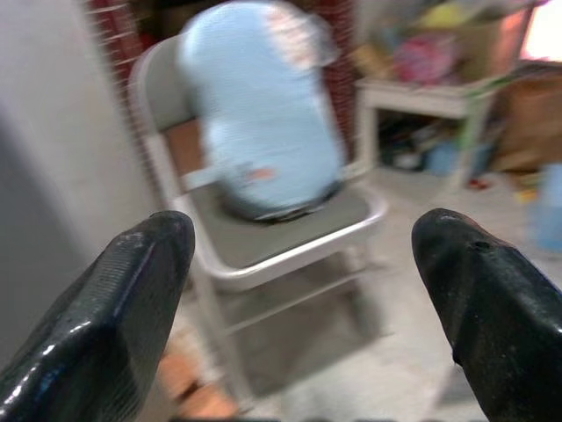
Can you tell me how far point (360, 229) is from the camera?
73.4 cm

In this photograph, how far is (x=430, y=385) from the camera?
0.840m

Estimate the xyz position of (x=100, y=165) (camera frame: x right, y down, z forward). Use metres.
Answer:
(-0.432, -0.113, 0.844)

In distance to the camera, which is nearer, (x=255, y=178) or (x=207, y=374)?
(x=255, y=178)

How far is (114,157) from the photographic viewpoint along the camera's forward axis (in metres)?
0.861

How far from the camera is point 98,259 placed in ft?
0.229

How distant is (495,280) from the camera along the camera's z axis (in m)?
0.067

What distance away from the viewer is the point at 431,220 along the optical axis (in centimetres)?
9.5

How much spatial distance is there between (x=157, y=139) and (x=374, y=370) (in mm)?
745

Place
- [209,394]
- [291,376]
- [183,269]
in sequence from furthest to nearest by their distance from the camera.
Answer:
[291,376], [209,394], [183,269]

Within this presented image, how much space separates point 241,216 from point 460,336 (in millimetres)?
718

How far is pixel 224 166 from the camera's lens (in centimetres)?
72.5

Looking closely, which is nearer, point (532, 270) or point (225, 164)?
point (532, 270)

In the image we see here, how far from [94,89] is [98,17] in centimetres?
14.9

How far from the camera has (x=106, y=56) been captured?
78.9 centimetres

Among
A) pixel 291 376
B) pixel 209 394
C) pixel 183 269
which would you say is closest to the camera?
pixel 183 269

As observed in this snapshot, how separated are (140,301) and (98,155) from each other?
2.900 ft

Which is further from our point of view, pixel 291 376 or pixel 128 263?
pixel 291 376

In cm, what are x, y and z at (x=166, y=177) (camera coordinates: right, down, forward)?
(-25.6, -7.9, 78.4)

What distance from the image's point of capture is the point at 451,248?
8.2cm

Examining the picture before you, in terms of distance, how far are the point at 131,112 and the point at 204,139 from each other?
0.750ft

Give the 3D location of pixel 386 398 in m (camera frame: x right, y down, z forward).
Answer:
(0.239, 0.428, 0.828)

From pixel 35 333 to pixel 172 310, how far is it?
33 mm
